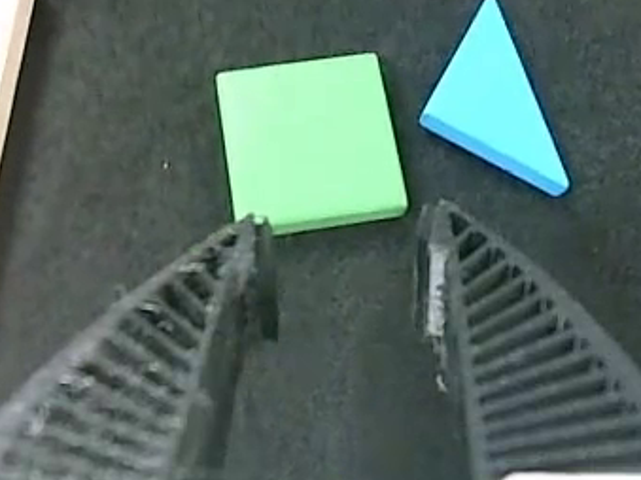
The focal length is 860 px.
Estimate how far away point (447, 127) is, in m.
0.184
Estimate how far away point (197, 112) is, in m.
0.189
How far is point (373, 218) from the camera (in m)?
0.179
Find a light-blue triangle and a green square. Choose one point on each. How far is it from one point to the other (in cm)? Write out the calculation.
Light-blue triangle: pixel (481, 108), depth: about 18.5 cm
Green square: pixel (309, 140), depth: about 17.9 cm
Difference across the image: about 3.7 cm
Depth difference = 18.5 - 17.9 = 0.6 cm
Straight-line distance = sqrt(difference across the image^2 + depth difference^2) = sqrt(3.7^2 + 0.6^2) = 3.7 cm
